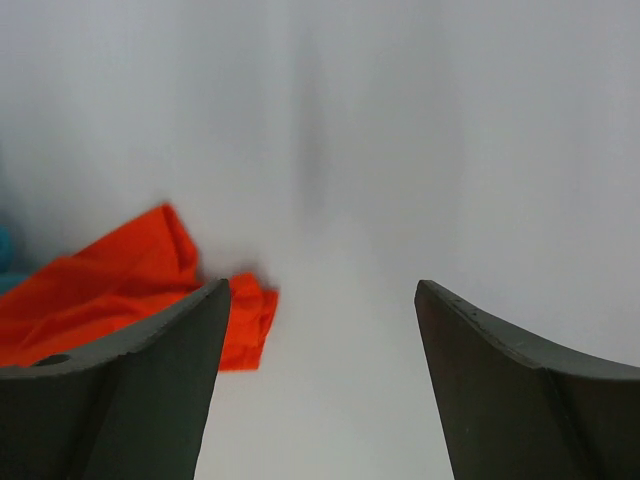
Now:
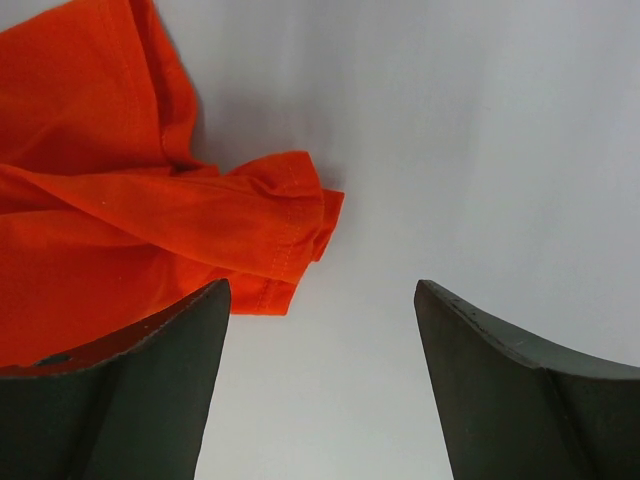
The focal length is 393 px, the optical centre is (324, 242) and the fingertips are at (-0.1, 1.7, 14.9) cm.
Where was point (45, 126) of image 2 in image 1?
[126, 276]
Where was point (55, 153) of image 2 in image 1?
[130, 289]
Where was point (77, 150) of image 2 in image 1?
[140, 286]
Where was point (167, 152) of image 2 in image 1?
[183, 281]
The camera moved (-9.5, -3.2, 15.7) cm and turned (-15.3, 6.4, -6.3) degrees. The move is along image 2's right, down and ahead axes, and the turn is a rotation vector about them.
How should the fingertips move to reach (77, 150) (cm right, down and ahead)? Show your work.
Match in image 1: (140, 286)
Lens distortion: small
With the camera's turn undone = (140, 286) rotated by (15.3, -6.4, 6.3) degrees = (82, 155)
Parallax in x = 82 - 77 = 5 px, too small to triangulate
Depth by eye ≈ 18.9 cm
Right of the camera ≈ -12.1 cm
Down from the camera ≈ -4.5 cm
From the fingertips = (right, down, depth) - fingertips = (-12.1, -4.5, 18.9) - (-0.1, 1.7, 14.9) = (-12.0, -6.2, 4.0) cm
Between the fingers? no
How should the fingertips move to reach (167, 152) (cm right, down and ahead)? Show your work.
Match in image 1: (183, 281)
Lens distortion: small
With the camera's turn undone = (183, 281) rotated by (15.3, -6.4, 6.3) degrees = (131, 155)
Parallax in x = 131 - 167 = -36 px
Pixels from centre = 131 - 324 = -193 px
Depth = (focal length × move right - pixels from centre × move ahead) / parallax = (393 × (-9.5) - (-193) × 15.7) / (-36) = (-3733.5 - (-3030.1)) / (-36) = -703.4 / (-36) = 19.5 cm
Right of the camera = (x - centre x) × depth / focal length = (167 - 324) × 19.5 / 393 = -7.8 cm
Down from the camera = (y - centre y) × depth / focal length = (152 - 242) × 19.5 / 393 = -4.5 cm
From the fingertips = (right, down, depth) - fingertips = (-7.8, -4.5, 19.5) - (-0.1, 1.7, 14.9) = (-7.7, -6.2, 4.6) cm
Between the fingers? no
